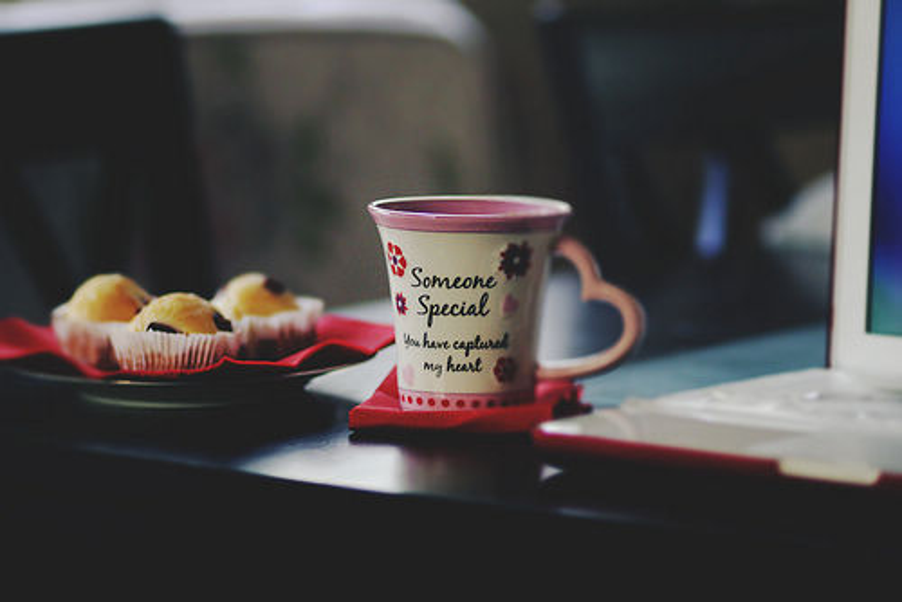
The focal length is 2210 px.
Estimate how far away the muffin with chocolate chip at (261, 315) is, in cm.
118.1
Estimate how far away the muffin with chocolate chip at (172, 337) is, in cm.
112.2
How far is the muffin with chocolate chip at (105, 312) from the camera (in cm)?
115.9
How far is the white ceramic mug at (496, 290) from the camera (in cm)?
107.4
